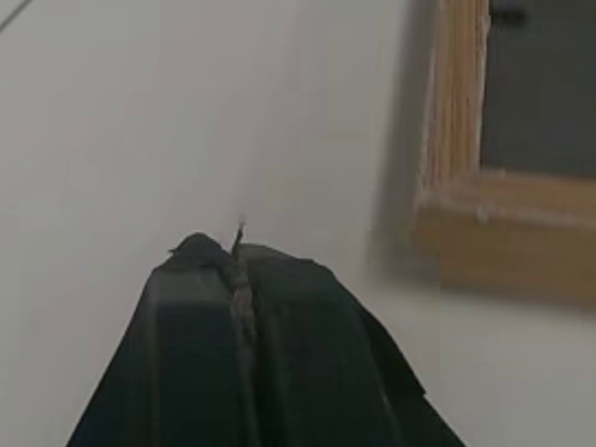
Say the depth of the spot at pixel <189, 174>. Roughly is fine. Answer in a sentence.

The photo places the spot at pixel <189, 174> at a depth of 17 cm.

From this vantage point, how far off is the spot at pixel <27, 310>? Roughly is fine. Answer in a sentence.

The spot at pixel <27, 310> lies at roughly 15 cm from the camera.

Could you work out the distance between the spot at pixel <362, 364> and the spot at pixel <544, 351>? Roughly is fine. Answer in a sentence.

The spot at pixel <362, 364> and the spot at pixel <544, 351> sit about 9 cm from each other.

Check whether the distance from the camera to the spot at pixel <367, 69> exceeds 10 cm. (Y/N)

Y

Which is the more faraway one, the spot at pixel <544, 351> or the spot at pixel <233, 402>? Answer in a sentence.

Ranking the spot at pixel <544, 351> and the spot at pixel <233, 402> by depth, the farther comes out as the spot at pixel <544, 351>.

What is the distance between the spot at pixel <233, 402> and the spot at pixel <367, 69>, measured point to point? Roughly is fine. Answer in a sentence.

The real-world distance between the spot at pixel <233, 402> and the spot at pixel <367, 69> is approximately 14 cm.

